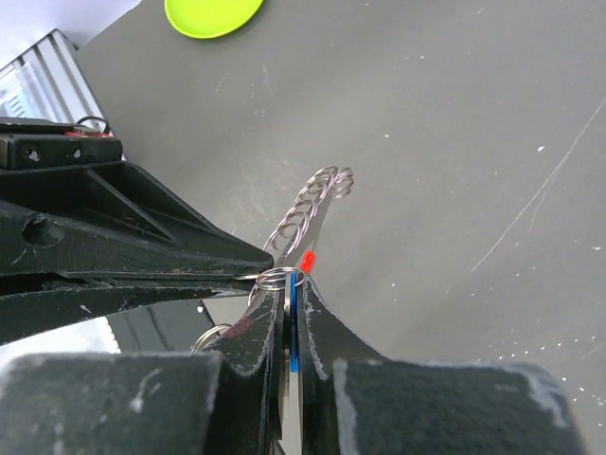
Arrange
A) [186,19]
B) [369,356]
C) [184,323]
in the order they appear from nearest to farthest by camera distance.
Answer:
[369,356]
[184,323]
[186,19]

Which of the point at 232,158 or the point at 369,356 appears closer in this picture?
the point at 369,356

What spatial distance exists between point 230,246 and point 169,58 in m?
0.469

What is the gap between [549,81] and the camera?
0.400 m

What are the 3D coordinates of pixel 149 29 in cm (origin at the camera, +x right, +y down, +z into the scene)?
(-22.5, -29.3, 53.6)

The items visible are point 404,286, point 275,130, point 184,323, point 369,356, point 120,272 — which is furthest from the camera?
point 275,130

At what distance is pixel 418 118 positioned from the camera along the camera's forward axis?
42.3cm

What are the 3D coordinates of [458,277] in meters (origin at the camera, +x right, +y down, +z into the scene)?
(0.160, 0.048, 0.379)

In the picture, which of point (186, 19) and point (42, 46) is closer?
point (186, 19)

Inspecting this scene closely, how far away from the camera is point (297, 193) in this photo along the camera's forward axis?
43.5cm

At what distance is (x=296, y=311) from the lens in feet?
0.350

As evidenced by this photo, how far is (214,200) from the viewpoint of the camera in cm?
45.7

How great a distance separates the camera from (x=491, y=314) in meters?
0.366

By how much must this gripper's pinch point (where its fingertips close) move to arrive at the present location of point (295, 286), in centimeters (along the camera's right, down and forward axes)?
(0.1, -0.1, -2.0)

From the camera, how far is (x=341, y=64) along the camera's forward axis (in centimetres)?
45.7

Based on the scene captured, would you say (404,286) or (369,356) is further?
(404,286)

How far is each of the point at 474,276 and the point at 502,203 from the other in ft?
0.270

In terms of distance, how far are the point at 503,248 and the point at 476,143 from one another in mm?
118

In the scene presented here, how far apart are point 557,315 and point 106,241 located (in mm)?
395

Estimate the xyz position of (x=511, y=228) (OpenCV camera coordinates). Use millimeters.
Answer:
(214, -2, 377)

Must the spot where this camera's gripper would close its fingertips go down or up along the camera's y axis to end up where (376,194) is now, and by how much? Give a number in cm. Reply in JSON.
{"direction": "up", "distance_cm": 6.0}

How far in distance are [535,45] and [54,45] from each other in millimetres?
669

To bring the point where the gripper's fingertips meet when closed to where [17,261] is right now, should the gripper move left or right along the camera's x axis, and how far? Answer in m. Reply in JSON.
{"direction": "left", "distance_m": 0.076}

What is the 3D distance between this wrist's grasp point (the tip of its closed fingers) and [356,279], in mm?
261

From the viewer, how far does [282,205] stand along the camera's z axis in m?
0.437

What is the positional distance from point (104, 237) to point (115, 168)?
0.053 m

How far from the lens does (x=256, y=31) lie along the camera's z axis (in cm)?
49.4
